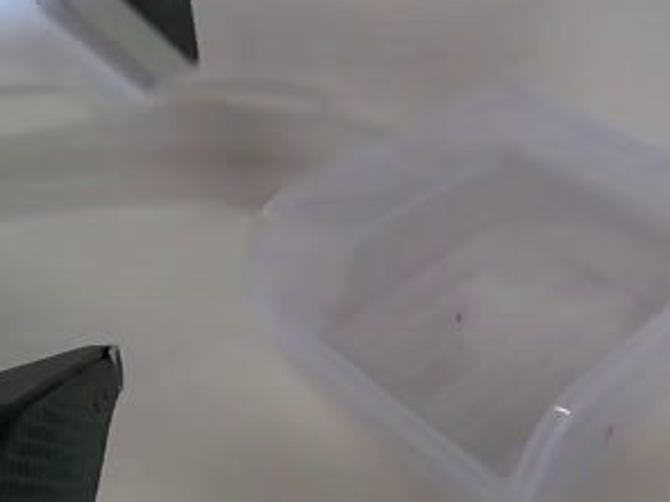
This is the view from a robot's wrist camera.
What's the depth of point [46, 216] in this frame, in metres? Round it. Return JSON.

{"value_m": 0.32}

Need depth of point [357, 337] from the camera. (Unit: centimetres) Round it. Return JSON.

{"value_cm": 26}

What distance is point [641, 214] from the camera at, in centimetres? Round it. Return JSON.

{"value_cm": 30}

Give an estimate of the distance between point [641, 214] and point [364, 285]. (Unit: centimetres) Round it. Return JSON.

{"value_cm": 10}

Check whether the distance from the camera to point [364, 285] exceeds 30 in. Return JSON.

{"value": false}

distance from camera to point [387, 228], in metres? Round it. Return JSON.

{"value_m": 0.30}

